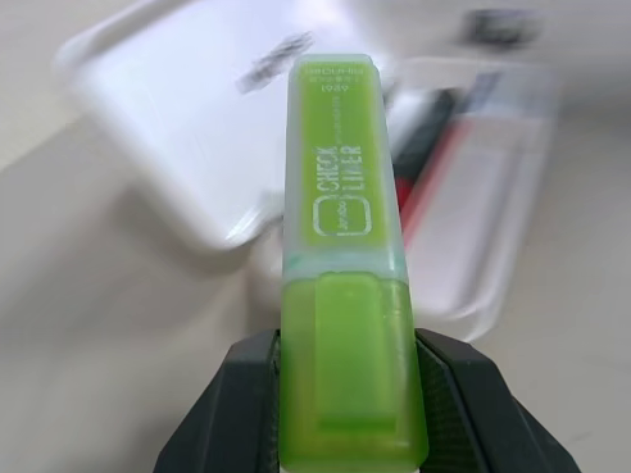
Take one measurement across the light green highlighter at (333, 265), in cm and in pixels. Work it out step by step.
True size ~ 2.3 cm
Edges: (284, 265), (404, 265)
Size in pixels = 404 - 284 = 120 px
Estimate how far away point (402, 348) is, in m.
0.086
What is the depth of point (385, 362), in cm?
8.4
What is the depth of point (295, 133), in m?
0.117
